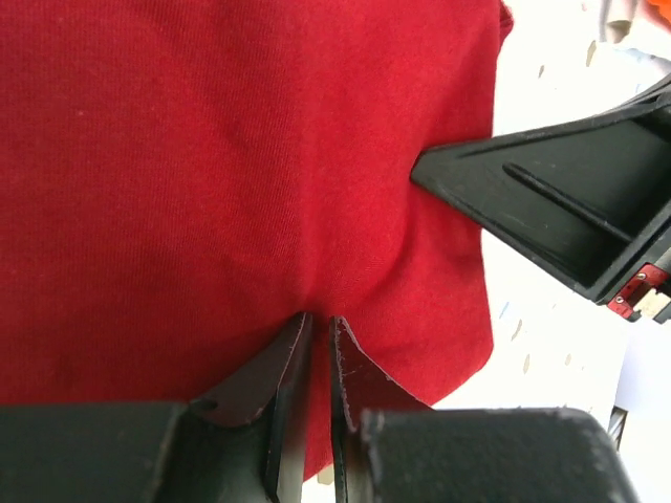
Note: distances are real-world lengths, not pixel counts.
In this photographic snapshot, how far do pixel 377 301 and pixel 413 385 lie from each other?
41 mm

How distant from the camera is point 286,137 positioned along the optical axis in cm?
11.5

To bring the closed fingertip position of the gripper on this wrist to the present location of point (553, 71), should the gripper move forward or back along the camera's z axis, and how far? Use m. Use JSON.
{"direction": "forward", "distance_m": 0.093}

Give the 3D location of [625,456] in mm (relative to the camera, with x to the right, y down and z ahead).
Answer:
(22, 16, 31)

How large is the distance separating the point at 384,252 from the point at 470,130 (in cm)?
6.3

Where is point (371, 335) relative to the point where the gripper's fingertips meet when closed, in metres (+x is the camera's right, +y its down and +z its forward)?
(0.019, 0.006, 0.007)

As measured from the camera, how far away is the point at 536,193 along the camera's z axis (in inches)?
5.72

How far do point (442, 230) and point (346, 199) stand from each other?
55 millimetres

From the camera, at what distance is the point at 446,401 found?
0.252m

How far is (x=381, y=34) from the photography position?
132 millimetres

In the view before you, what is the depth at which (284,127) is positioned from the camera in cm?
11.3

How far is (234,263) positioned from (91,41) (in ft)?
0.203

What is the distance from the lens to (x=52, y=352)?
3.80 inches

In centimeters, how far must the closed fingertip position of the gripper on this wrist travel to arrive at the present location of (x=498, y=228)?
7.5

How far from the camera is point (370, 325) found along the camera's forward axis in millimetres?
154

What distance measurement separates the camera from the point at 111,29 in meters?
0.090

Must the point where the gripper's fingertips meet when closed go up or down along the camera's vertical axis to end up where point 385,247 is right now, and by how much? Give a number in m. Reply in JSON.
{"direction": "up", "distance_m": 0.027}

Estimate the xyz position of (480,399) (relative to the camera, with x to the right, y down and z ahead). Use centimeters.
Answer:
(9.7, 10.1, 28.4)

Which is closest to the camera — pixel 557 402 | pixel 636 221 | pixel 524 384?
pixel 636 221

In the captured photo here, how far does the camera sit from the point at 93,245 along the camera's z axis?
9.7cm

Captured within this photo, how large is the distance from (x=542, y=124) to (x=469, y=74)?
11.5 centimetres

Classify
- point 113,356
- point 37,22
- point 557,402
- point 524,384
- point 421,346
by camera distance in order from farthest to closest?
1. point 557,402
2. point 524,384
3. point 421,346
4. point 113,356
5. point 37,22

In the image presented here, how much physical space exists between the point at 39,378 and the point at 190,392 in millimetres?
37

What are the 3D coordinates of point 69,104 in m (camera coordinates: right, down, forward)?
(-0.060, -0.033, 0.089)

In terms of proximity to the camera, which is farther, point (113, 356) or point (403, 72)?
point (403, 72)

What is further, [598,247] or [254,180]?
[598,247]
